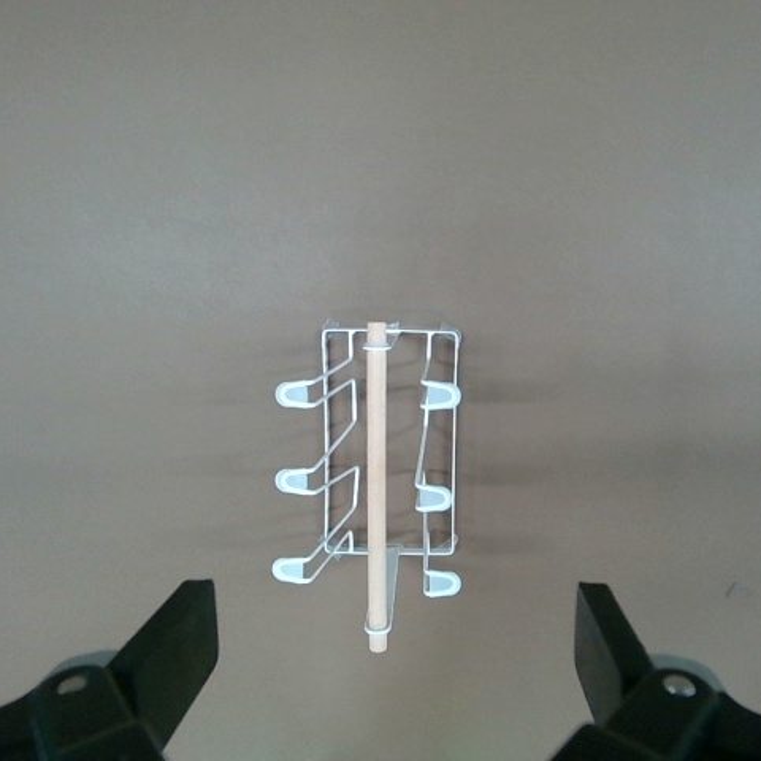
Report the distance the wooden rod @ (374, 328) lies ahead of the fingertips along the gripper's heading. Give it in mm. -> Close to 276 millimeters.
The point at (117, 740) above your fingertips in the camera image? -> No.
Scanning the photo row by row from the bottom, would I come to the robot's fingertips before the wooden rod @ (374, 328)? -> Yes.
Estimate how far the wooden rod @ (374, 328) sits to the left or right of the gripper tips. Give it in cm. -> It comes to 3.2 centimeters left.
